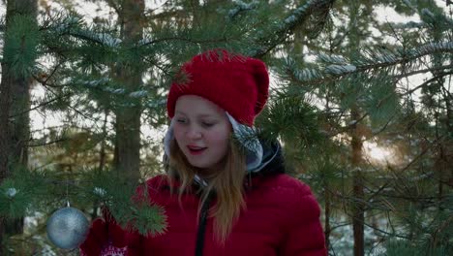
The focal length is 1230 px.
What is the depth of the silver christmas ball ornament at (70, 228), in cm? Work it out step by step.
Opposite edges: (46, 226), (89, 226)
Physical size ≈ 8.3 cm
Size in the image = 89 - 46 = 43 px
Depth = focal length × physical size / size in the image = 1230 × 8.3 / 43 = 237.4 cm
